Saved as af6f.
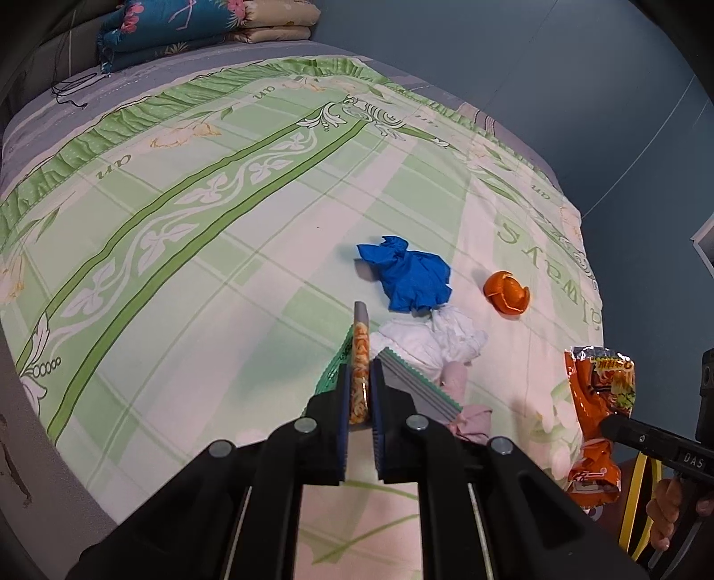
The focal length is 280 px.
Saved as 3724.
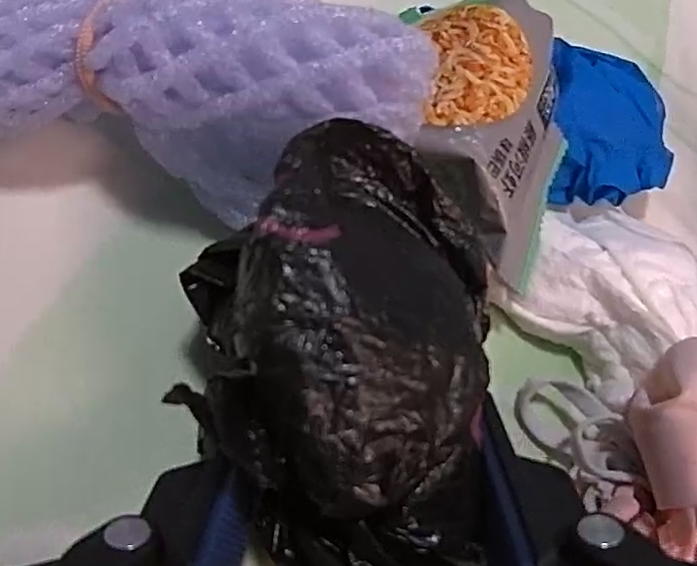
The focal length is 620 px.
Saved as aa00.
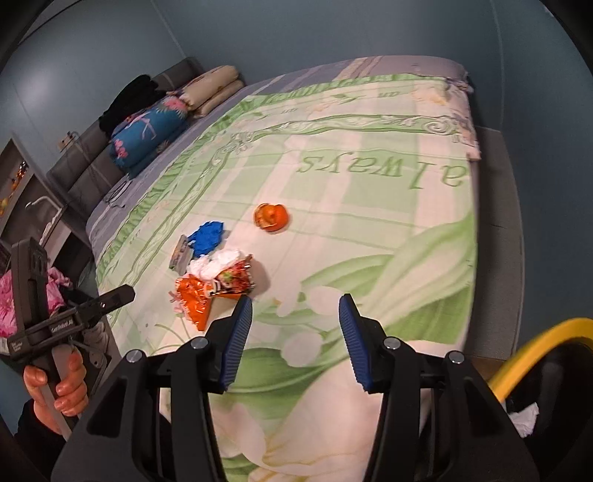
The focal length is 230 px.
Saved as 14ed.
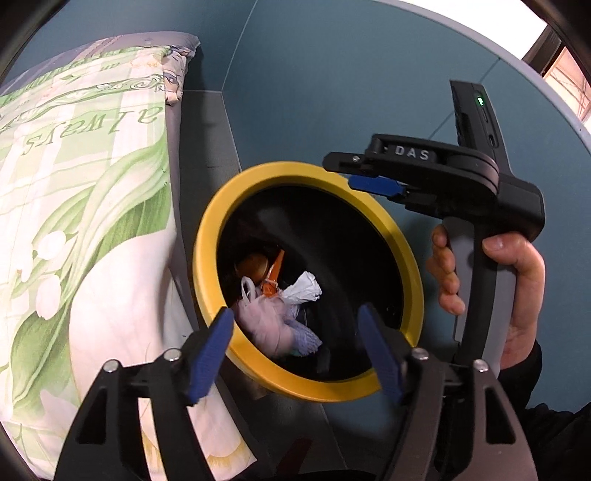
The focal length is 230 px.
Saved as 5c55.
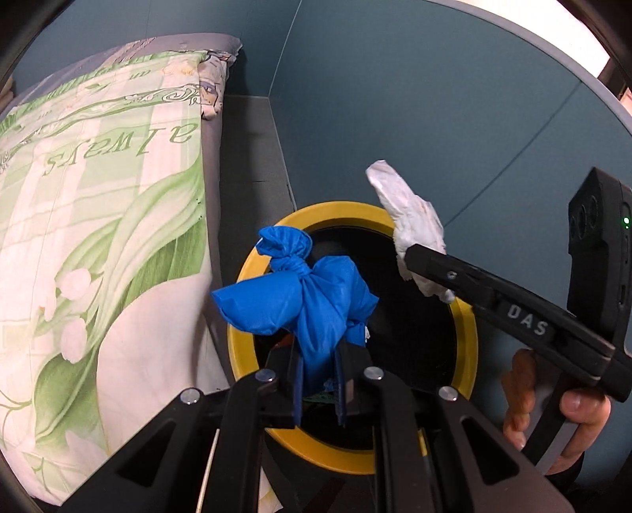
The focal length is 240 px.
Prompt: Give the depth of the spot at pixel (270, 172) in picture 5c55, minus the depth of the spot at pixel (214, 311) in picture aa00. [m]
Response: 0.681 meters

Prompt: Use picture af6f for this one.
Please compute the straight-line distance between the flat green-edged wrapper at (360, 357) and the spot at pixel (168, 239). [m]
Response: approximately 0.226 meters

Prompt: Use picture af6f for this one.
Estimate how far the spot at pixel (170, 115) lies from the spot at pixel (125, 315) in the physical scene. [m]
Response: approximately 0.428 meters

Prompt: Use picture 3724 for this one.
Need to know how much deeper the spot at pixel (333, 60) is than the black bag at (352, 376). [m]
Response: approximately 0.024 meters

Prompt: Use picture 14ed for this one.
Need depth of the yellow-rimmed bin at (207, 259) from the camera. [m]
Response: approximately 0.172 meters

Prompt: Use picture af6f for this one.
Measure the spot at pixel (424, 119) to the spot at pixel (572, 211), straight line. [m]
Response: approximately 0.512 meters

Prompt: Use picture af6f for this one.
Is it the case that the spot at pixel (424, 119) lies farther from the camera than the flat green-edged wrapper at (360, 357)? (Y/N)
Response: Y

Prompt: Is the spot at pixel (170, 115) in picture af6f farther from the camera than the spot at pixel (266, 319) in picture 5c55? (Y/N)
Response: Y

